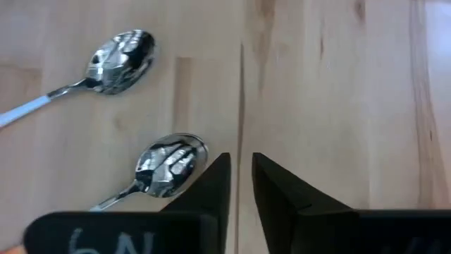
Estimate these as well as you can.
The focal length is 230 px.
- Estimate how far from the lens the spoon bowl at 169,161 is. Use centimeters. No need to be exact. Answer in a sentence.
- The depth is 13 cm.
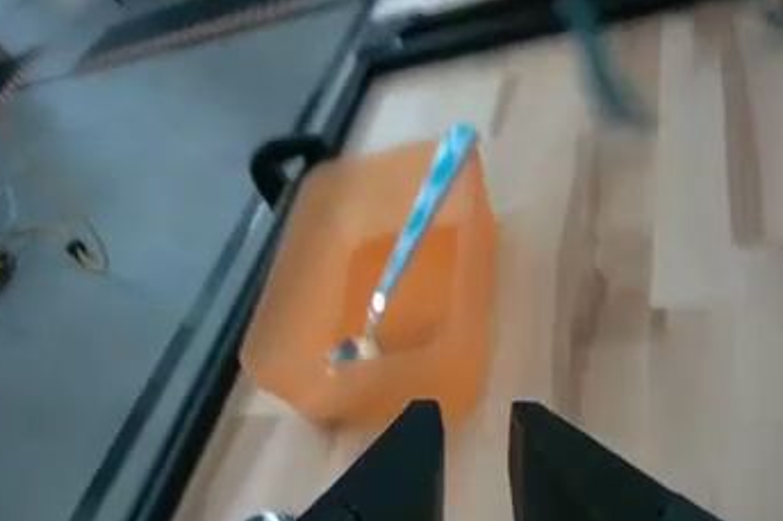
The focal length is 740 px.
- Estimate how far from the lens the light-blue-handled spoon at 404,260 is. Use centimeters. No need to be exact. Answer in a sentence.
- The depth is 46 cm.
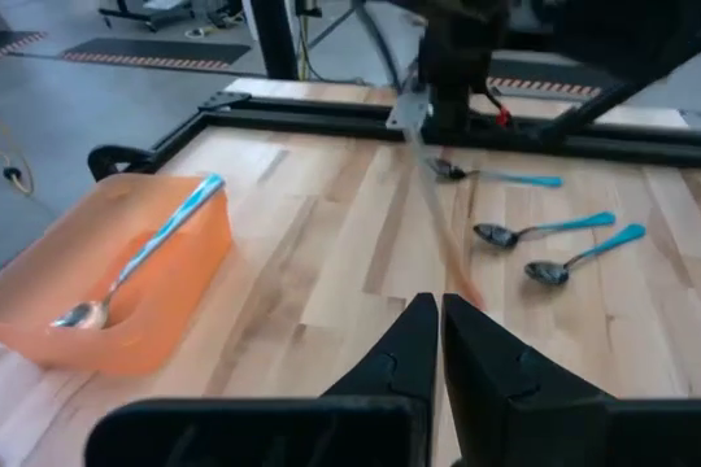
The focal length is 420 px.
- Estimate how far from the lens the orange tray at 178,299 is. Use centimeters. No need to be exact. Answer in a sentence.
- The depth is 36 cm.
